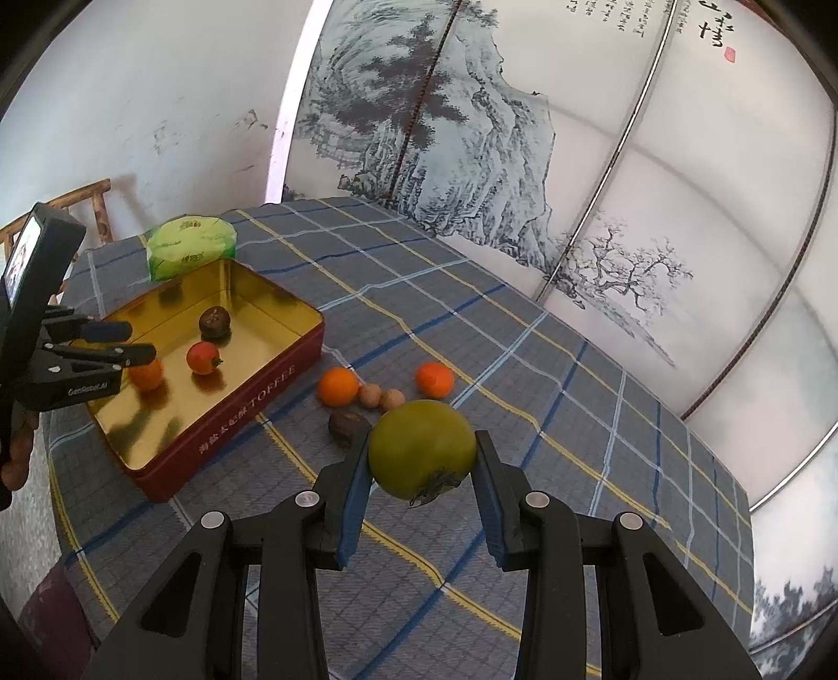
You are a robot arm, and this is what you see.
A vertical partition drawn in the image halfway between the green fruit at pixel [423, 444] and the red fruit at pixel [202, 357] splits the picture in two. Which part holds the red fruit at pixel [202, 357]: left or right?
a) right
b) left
b)
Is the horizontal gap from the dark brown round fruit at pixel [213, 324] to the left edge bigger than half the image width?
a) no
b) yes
a)
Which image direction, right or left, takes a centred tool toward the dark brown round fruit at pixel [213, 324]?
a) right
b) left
b)
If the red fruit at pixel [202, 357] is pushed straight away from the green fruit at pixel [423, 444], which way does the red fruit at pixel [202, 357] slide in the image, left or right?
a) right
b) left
b)
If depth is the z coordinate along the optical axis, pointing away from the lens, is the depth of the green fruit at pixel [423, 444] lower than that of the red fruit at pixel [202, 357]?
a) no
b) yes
b)
